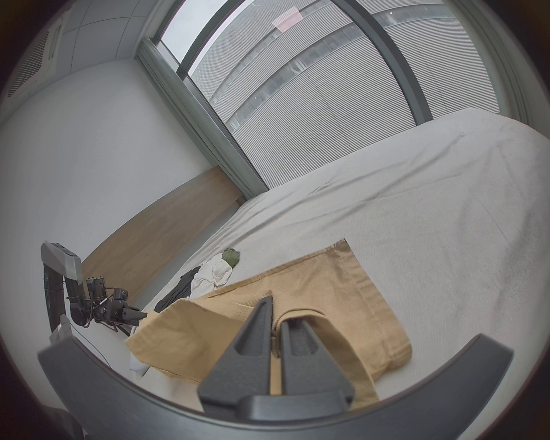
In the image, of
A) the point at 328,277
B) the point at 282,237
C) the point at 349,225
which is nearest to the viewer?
the point at 328,277

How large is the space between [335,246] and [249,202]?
1112 mm

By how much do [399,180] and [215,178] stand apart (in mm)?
1350

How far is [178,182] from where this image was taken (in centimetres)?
107.8

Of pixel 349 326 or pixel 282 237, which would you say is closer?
pixel 349 326

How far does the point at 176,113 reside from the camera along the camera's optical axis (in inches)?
42.64

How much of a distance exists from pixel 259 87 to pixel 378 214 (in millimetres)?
1226

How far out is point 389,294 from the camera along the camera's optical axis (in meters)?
0.150

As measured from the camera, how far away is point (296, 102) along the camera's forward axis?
2.814 ft

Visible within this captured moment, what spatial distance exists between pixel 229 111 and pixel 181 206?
92.6 centimetres

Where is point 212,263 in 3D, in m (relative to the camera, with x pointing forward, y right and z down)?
(0.521, -0.234, 0.157)

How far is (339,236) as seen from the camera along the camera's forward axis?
0.999 feet

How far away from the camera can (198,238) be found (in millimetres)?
1059

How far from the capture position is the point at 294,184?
2.989 feet

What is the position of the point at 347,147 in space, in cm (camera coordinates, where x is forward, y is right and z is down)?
(87.7, 49.5, -49.8)

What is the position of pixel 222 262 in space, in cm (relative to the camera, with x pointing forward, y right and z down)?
(48.8, -17.9, 14.2)

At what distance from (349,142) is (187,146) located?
1382 millimetres

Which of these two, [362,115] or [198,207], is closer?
[362,115]

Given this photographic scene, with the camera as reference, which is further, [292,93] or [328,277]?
[292,93]

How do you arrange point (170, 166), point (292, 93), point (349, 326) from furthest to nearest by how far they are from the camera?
point (170, 166), point (292, 93), point (349, 326)

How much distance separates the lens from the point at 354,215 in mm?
325

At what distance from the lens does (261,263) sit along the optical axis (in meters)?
0.407

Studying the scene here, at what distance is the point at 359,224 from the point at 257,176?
44.36 inches
